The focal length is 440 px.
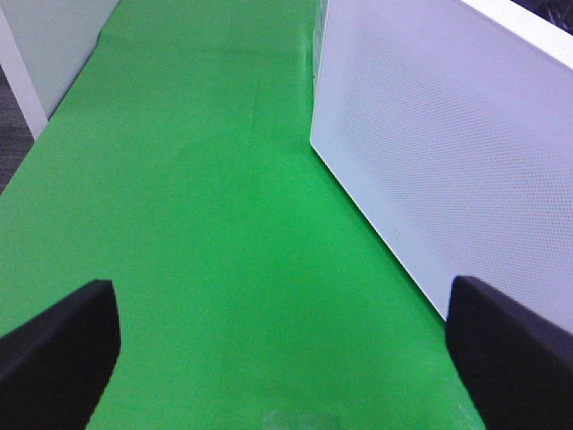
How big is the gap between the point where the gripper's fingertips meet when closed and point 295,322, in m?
0.267

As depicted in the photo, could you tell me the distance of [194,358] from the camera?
35.2 cm

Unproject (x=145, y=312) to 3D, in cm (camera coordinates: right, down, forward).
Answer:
(-11.8, 9.9, 37.6)

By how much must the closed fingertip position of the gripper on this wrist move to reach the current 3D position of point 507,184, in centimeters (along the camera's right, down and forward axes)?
(14.2, -3.8, 16.3)

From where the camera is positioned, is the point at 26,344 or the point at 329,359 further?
the point at 329,359

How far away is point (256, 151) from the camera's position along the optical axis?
20.46 inches

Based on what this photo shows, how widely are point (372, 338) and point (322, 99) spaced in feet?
0.799

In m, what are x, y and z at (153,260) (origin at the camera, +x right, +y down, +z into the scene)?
(-0.122, 0.060, 0.412)

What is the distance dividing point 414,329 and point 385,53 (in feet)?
0.757

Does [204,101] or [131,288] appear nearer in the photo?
[131,288]

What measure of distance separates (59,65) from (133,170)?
205 millimetres

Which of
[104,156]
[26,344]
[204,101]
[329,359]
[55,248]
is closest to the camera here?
[26,344]

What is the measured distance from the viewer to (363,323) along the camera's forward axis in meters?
0.379

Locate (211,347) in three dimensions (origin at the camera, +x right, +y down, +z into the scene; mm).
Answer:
(-59, 122, 358)

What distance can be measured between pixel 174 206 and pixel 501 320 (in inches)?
15.63

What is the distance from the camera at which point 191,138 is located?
1.746ft

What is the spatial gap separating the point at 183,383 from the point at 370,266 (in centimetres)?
19.2

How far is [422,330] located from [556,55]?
23.8 centimetres

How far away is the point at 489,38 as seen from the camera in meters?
0.266

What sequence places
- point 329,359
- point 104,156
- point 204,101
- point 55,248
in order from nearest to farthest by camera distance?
point 329,359 < point 55,248 < point 104,156 < point 204,101

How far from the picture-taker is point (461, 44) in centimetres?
28.5

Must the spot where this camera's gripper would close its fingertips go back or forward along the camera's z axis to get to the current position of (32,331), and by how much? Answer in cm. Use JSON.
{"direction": "back", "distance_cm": 3.2}

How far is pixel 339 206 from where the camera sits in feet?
1.535

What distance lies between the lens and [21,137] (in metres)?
1.420

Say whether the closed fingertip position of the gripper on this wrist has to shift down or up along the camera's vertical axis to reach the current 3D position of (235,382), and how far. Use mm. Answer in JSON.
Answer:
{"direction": "down", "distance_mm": 112}

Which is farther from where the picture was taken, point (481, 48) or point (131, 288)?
point (131, 288)

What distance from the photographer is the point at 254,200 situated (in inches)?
18.46
